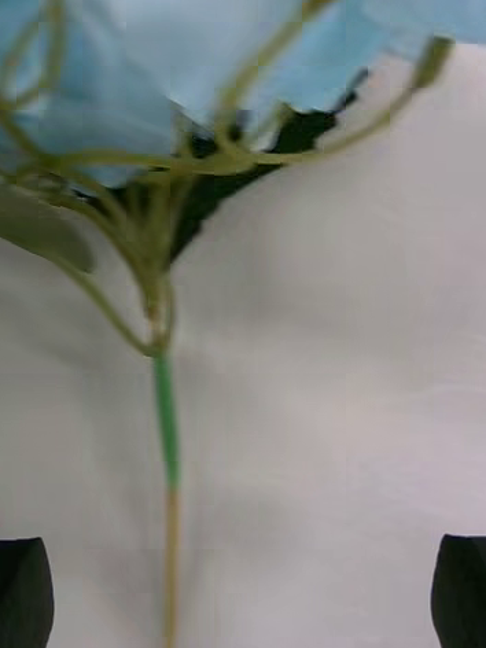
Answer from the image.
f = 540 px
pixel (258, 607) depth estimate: 15.1 centimeters
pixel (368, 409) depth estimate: 14.7 centimeters
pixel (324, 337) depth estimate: 14.5 centimeters
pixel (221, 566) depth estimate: 15.0 centimeters
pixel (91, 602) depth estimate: 15.0 centimeters
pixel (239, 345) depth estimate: 14.5 centimeters
